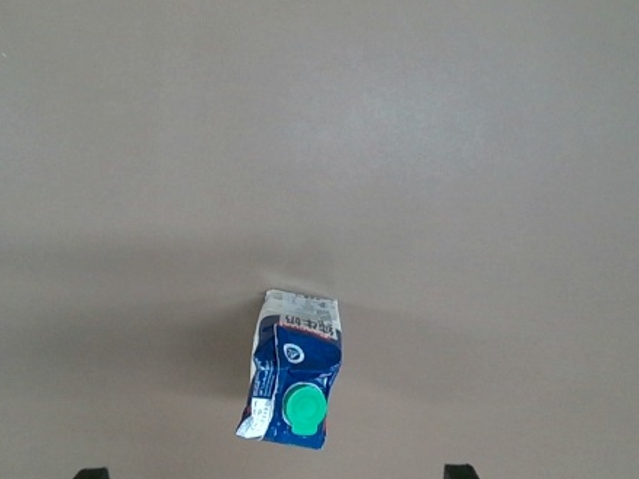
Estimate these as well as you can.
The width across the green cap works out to 3 cm.
